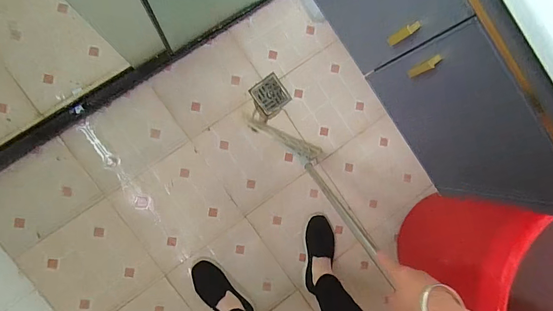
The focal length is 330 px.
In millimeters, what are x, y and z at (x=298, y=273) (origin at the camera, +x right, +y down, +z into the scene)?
(74, 391, 1091)

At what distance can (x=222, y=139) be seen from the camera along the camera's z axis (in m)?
1.05

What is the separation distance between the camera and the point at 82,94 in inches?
38.46

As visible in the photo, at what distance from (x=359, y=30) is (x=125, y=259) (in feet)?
3.00

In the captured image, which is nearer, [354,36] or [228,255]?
[354,36]

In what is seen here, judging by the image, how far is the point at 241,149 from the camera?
1055 mm

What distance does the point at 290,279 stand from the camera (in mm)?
1086

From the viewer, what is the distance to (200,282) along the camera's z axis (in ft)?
3.35

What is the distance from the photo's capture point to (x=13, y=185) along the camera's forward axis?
95.6 centimetres

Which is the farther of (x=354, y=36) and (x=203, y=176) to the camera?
(x=203, y=176)

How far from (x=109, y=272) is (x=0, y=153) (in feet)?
1.54

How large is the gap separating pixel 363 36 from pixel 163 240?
2.682 ft

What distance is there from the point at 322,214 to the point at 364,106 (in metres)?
0.39

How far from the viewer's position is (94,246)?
98.9cm

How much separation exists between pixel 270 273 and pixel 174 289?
1.003 ft

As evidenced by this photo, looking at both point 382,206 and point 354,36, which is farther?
point 382,206

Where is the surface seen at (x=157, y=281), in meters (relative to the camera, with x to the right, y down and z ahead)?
(-0.368, 0.390, 1.023)

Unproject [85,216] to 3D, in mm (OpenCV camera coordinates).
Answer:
(-572, 184, 987)

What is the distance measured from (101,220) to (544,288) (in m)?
1.40

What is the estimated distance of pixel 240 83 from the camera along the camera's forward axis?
3.491ft

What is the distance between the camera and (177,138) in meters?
1.03
